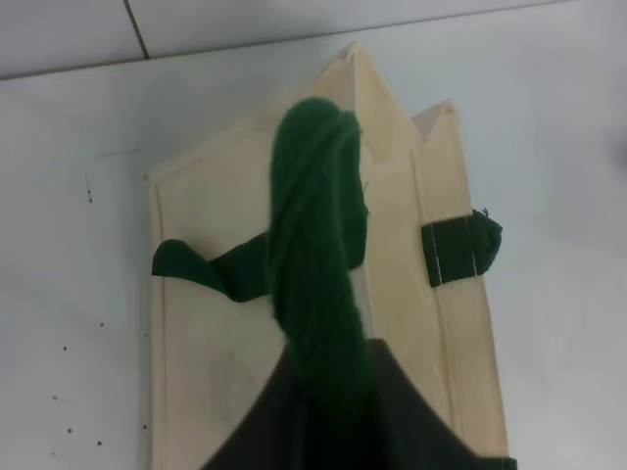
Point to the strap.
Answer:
(318, 264)

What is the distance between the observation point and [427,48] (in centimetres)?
53.9

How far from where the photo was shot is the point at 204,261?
18.02 inches

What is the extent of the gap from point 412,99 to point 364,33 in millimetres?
75

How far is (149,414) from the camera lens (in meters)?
0.46

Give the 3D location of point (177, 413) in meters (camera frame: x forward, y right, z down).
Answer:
(0.460, -0.103, 0.140)

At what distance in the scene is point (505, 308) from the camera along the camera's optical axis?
0.49 m

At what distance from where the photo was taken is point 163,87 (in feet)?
1.71

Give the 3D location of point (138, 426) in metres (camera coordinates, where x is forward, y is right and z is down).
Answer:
(0.460, -0.133, 0.149)

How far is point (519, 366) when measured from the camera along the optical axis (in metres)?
0.48

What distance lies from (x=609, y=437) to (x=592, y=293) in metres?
0.11

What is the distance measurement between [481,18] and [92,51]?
0.35 m

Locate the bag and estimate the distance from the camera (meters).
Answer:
(205,343), 0.465 meters

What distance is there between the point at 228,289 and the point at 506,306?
0.23 metres

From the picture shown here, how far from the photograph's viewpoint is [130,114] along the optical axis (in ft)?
1.69

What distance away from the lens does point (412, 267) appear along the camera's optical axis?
1.494 feet
